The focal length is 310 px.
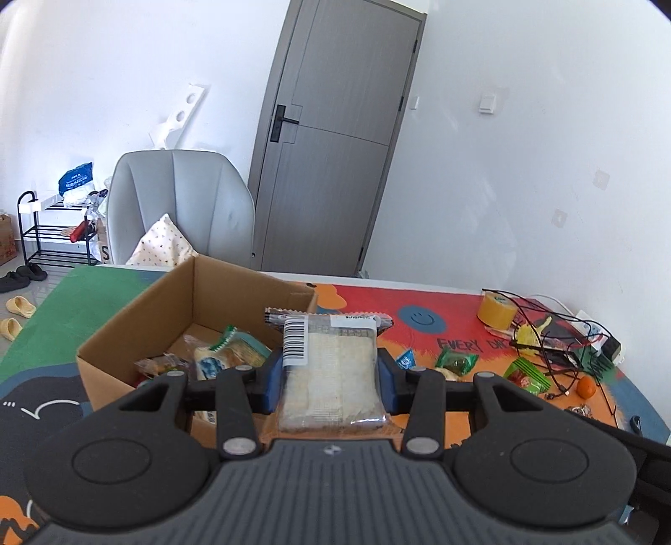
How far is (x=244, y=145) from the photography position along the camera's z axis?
5.431 ft

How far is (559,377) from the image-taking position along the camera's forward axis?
17.33 inches

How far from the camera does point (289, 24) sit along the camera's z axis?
4.404ft

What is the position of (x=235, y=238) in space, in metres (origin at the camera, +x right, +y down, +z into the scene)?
(-0.293, -0.128, 0.916)

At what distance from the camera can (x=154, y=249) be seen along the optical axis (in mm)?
727

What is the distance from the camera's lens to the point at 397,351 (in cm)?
43.7

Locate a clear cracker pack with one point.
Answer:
[331,369]

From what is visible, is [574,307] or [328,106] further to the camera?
[328,106]

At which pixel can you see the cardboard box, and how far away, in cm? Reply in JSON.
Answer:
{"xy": [138, 319], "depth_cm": 24.2}

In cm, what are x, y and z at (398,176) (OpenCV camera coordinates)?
(41.1, -63.7, 179.9)

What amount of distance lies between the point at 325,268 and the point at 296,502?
2151mm

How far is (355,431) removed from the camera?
4.07 inches

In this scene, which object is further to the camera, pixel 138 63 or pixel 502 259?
pixel 138 63

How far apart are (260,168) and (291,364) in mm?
1809

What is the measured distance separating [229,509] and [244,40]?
6.472 feet

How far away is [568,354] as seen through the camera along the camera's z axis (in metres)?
0.51

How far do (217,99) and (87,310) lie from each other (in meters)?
1.59

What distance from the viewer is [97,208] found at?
49.93 inches

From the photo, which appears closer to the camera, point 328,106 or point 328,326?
point 328,326
